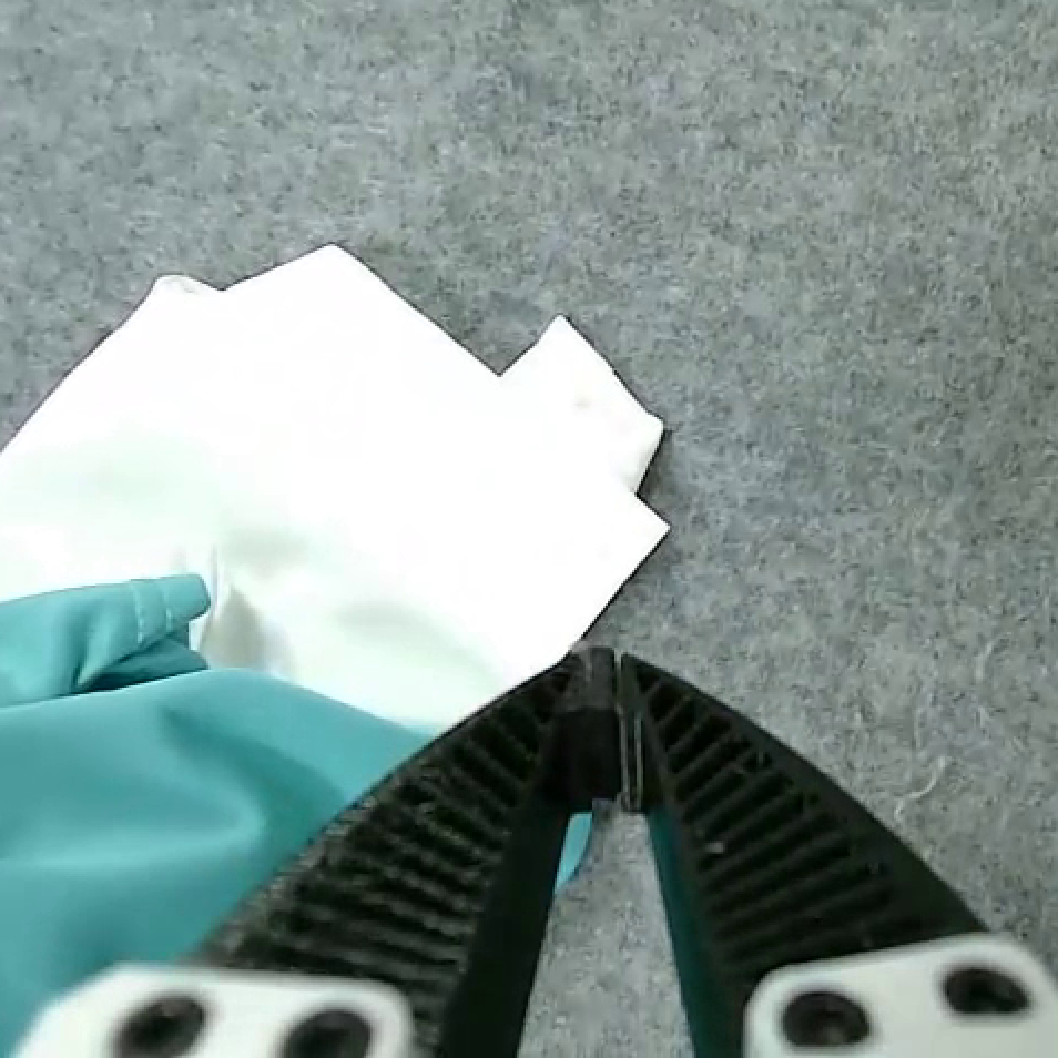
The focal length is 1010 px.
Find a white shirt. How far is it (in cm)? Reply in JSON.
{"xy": [351, 504], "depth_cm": 23.3}
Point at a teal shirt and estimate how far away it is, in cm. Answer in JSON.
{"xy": [105, 804], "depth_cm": 17.2}
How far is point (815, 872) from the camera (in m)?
0.09
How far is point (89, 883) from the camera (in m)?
0.16
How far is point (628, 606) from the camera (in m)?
0.25
